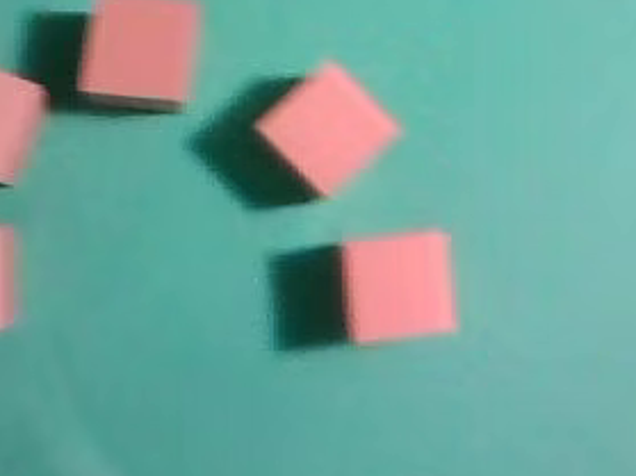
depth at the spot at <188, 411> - 0.353 metres.
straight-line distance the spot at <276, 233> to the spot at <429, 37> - 0.083 metres.
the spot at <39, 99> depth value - 0.326 metres.
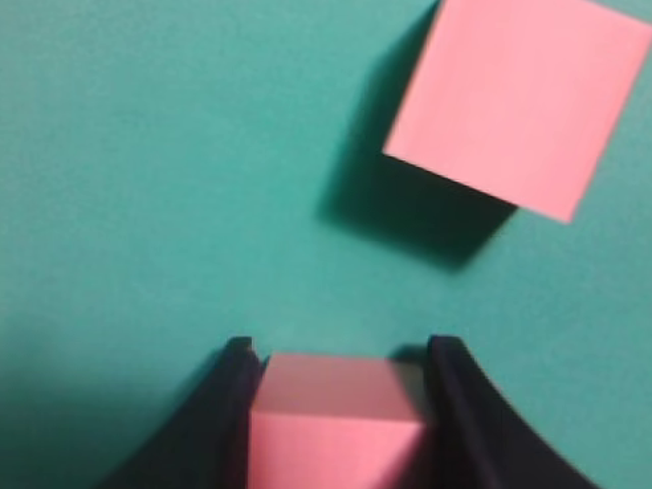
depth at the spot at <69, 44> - 0.129 metres.
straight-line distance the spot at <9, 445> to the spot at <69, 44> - 0.087 metres.
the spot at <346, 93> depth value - 0.126 metres.
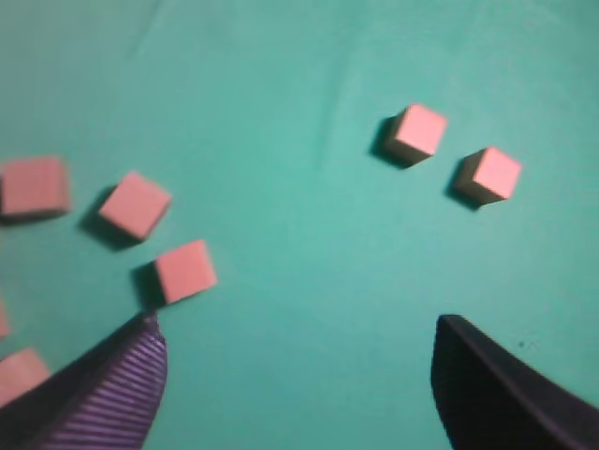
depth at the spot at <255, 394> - 0.317 metres.
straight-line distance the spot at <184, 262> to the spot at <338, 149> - 0.145 metres.
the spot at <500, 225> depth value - 0.373 metres.
